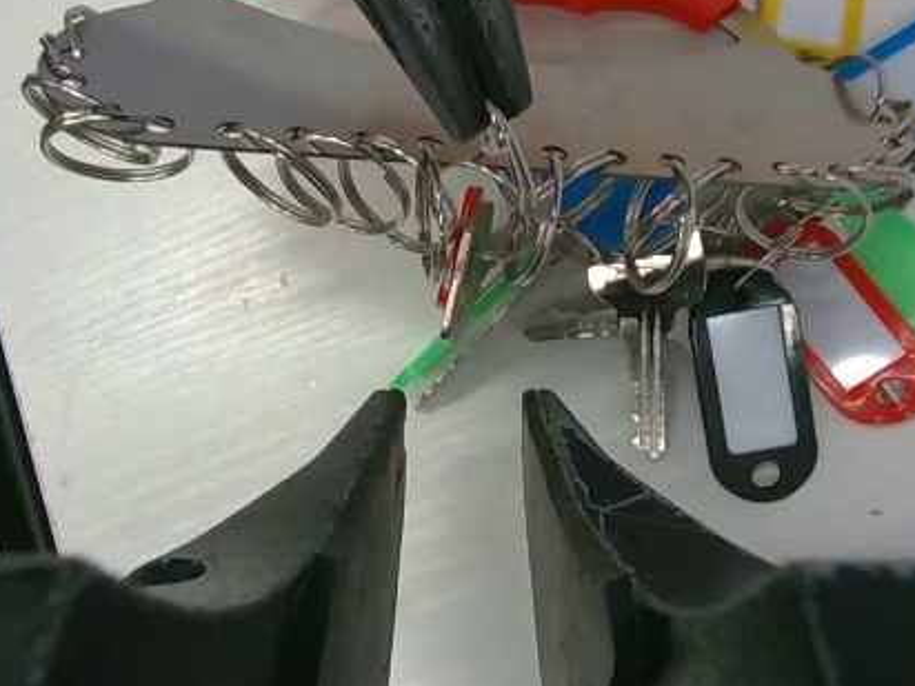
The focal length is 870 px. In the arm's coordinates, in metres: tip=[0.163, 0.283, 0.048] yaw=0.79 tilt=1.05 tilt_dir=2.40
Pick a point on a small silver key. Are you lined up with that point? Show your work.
Small silver key: pixel (649, 309)
Where the gripper would land, going straight down: (480, 413)
Error right in the image ~ 0.035 m
Error up in the image ~ 0.020 m
Image right, in the arm's axes = (cos(yaw), sin(yaw)) = (cos(0.79), sin(0.79)) = (0.704, 0.710)
Image up, in the arm's axes = (-sin(yaw), cos(yaw)) = (-0.710, 0.704)
Move = error right * image right + error up * image up = 0.035 * (0.704, 0.710) + 0.020 * (-0.710, 0.704) = (0.010, 0.039) m
Goal = tip + move = (0.163, 0.283) + (0.010, 0.039) = (0.173, 0.322) m
Distance to move = sqrt(0.010**2 + 0.039**2) = 0.040 m
Lined up (within 0.02 m)? 0.040 >= 0.02, so no
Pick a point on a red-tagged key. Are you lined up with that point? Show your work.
Red-tagged key: pixel (867, 358)
Where the gripper would land, going straight down: (480, 413)
Error right in the image ~ 0.082 m
Error up in the image ~ 0.011 m
Image right, in the arm's axes = (cos(yaw), sin(yaw)) = (cos(0.79), sin(0.79)) = (0.704, 0.710)
Image up, in the arm's axes = (-sin(yaw), cos(yaw)) = (-0.710, 0.704)
Move = error right * image right + error up * image up = 0.082 * (0.704, 0.710) + 0.011 * (-0.710, 0.704) = (0.050, 0.066) m
Goal = tip + move = (0.163, 0.283) + (0.050, 0.066) = (0.213, 0.349) m
Distance to move = sqrt(0.050**2 + 0.066**2) = 0.083 m
Lined up (within 0.02 m)? 0.083 >= 0.02, so no
